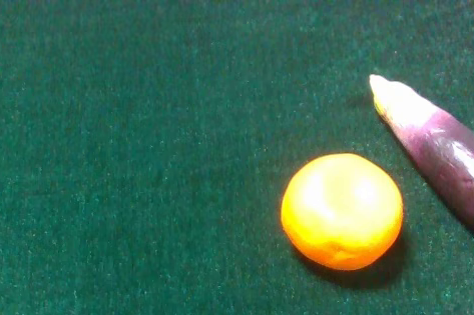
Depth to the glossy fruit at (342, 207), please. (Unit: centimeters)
Roughly 37.4 cm
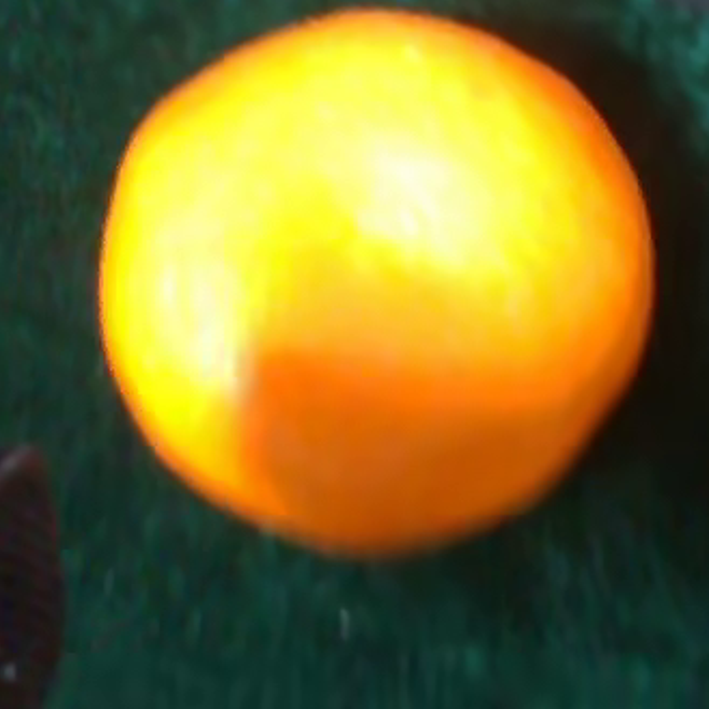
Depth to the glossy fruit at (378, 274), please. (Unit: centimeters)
Roughly 15.9 cm
